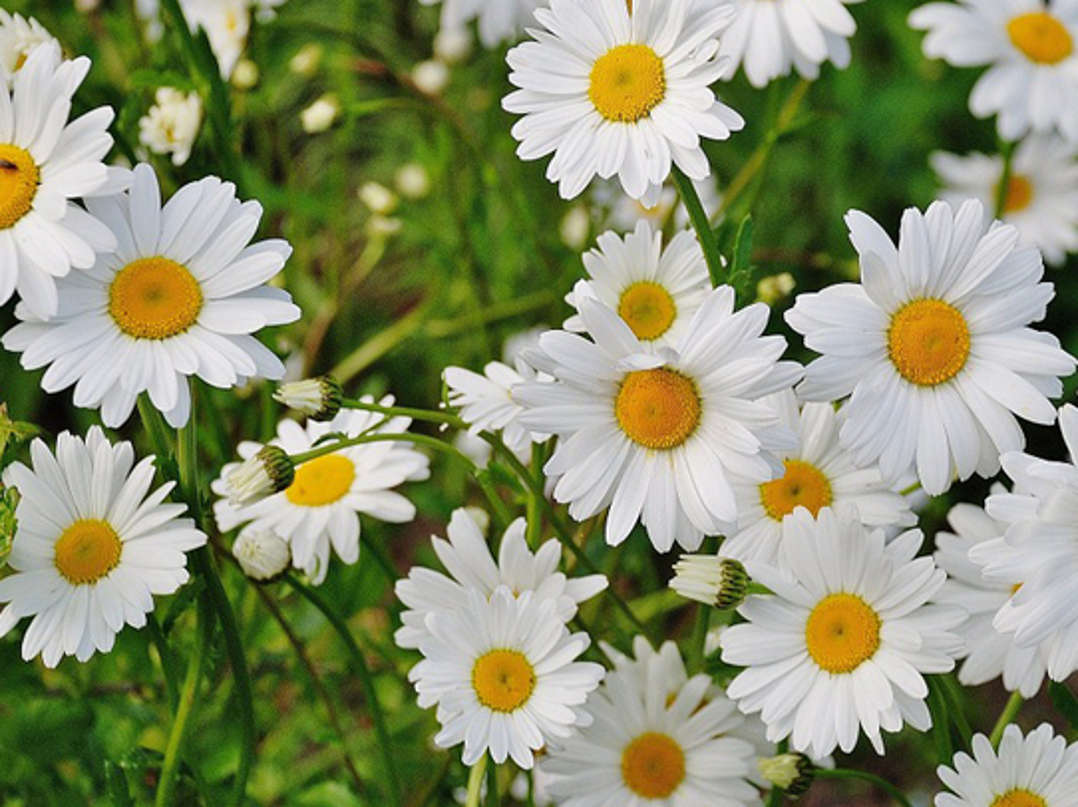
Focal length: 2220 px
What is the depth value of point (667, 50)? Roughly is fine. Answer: Somewhere near 373 mm.
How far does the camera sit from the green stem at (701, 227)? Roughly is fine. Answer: Maybe 367 mm.
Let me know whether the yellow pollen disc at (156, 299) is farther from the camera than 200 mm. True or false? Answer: True.
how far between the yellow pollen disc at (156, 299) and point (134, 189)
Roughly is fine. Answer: Straight line: 18 mm.
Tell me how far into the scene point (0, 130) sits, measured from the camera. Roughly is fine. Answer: Close to 363 mm.
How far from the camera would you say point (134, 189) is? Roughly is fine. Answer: 359 mm from the camera.
